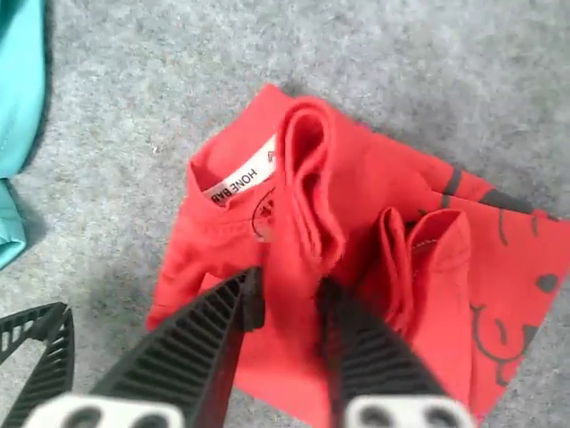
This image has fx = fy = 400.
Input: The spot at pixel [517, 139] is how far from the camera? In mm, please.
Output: around 181 mm
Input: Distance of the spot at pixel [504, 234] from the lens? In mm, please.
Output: around 173 mm
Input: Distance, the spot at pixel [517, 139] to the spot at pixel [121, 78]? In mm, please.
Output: around 181 mm
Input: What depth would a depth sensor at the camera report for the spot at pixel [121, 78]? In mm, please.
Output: around 185 mm
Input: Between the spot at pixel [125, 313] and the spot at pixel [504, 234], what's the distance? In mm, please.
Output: around 182 mm
